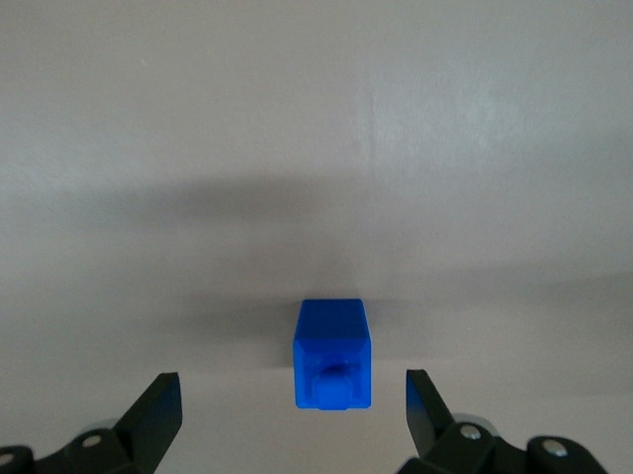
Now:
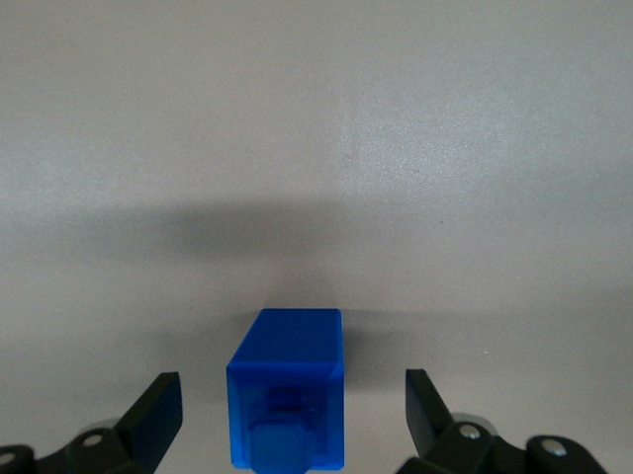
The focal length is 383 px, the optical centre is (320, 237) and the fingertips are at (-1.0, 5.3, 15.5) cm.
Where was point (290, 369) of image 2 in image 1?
[336, 343]
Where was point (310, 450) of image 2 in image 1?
[350, 395]
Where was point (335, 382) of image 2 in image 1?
[366, 351]
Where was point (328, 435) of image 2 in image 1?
[361, 386]
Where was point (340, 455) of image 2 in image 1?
[368, 398]
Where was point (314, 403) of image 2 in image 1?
[352, 364]
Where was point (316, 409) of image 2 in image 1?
[354, 368]
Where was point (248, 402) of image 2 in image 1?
[309, 364]
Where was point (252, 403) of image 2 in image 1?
[312, 365]
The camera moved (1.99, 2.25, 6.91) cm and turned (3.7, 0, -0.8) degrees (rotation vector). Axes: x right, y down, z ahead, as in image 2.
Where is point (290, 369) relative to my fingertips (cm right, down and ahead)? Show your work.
Same point in image 1: (336, 343)
Lens distortion: small
Without the rotation = (336, 343) rotated by (-3.7, 0, 0.8) degrees = (335, 370)
Disparity in x = 335 − 290 = 45 px
Pixels from centre = 335 − 320 = 15 px
Depth = (focal length × move right − pixels from centre × move ahead) / disparity = (383 × 1.99 − 15 × 6.91) / 45 = (762.17 − 103.65) / 45 = 658.52 / 45 = 14.6 cm
Right of the camera = (x − centre x) × depth / focal length = (290 − 320) × 14.6 / 383 = -1.1 cm
Down from the camera = (y − centre y) × depth / focal length = (369 − 237) × 14.6 / 383 = 5.0 cm
From the fingertips = (right, down, depth) − fingertips = (-1.1, 5.0, 14.6) − (-1.0, 5.3, 15.5) = (-0.1, -0.3, -0.9) cm
Between the fingers? yes
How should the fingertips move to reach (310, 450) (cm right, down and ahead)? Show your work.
Same point in image 1: (350, 395)
Lens distortion: small
Without the rotation = (350, 395) rotated by (-3.7, 0, 0.8) degrees = (348, 425)
Disparity in x = 348 − 310 = 38 px
Pixels from centre = 348 − 320 = 28 px
Depth = (focal length × move right − pixels from centre × move ahead) / disparity = (383 × 1.99 − 28 × 6.91) / 38 = (762.17 − 193.48) / 38 = 568.69 / 38 = 15.0 cm
Right of the camera ≈ -0.4 cm
Down from the camera ≈ 8.5 cm
From the fingertips = (right, down, depth) − fingertips = (-0.4, 8.5, 15.0) − (-1.0, 5.3, 15.5) = (0.6, 3.2, -0.5) cm
Between the fingers? no
